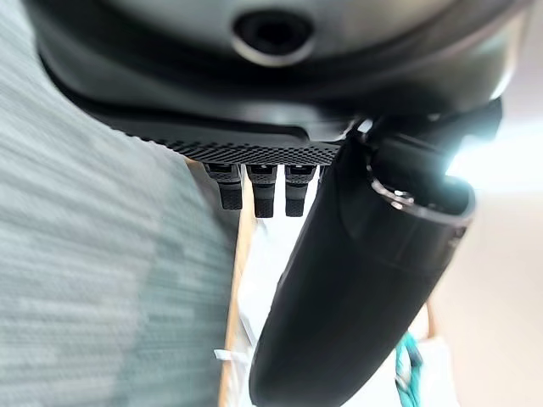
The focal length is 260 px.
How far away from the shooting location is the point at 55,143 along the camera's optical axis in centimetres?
60.5

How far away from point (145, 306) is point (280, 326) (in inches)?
32.57

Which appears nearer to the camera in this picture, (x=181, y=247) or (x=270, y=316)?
(x=270, y=316)

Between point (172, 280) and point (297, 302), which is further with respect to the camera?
point (172, 280)

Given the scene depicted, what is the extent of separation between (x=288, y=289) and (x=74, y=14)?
0.226 feet

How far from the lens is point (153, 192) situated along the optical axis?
829 mm

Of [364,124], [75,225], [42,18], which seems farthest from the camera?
[75,225]

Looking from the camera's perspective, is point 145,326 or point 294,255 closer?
point 294,255

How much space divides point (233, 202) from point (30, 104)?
686 millimetres

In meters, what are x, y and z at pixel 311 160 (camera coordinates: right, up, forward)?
(0.011, 0.020, 0.098)

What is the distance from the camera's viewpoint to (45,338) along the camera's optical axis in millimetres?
533

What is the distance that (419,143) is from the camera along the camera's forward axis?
0.183 ft

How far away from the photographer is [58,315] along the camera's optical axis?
560 millimetres

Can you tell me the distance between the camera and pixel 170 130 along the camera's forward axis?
2.48 inches

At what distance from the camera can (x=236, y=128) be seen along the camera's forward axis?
0.201ft

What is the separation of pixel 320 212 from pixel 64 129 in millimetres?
810

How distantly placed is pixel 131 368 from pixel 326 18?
2.921 feet

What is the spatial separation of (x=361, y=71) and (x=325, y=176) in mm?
26

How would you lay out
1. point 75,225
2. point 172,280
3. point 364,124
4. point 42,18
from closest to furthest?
point 42,18, point 364,124, point 75,225, point 172,280

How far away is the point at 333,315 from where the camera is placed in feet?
0.208

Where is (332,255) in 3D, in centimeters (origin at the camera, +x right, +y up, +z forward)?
(1.1, -1.0, 6.0)

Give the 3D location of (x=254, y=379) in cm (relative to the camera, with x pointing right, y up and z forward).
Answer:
(-0.9, -5.1, 8.0)

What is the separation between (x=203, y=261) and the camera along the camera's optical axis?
985mm
